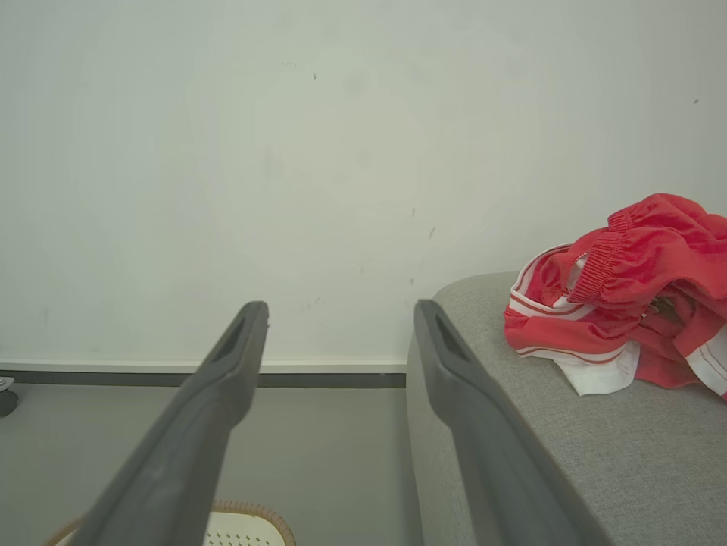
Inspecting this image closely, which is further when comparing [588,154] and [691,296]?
[588,154]

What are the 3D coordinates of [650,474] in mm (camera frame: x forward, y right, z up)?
(221, 184, -128)

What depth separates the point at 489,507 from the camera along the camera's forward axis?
6.1 cm

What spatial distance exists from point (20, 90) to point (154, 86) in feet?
0.757

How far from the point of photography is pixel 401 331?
27.94 inches

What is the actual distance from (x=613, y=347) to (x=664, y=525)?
125mm

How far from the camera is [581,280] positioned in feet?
0.923

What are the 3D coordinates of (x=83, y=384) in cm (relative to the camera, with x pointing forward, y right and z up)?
(79.6, -64.5, -25.4)

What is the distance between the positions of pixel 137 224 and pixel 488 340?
61.5 centimetres

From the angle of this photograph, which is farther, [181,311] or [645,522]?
[181,311]

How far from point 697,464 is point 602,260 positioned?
0.146m

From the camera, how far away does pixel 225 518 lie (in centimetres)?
41.6

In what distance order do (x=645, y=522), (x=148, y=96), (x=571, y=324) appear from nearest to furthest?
(x=645, y=522), (x=571, y=324), (x=148, y=96)

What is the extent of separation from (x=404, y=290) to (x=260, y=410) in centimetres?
38.4

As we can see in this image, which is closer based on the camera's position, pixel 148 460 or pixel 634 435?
pixel 148 460

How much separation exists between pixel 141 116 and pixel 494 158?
55.0 cm

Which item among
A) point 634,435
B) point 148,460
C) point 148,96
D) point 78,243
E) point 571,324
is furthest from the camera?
point 78,243

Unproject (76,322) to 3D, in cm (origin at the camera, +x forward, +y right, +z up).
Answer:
(73.4, -60.0, -10.3)

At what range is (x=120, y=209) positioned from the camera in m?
0.636

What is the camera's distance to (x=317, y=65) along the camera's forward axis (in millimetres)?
541

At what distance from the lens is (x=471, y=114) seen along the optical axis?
557 mm

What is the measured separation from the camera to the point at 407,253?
2.122 ft

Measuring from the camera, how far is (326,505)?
551 millimetres
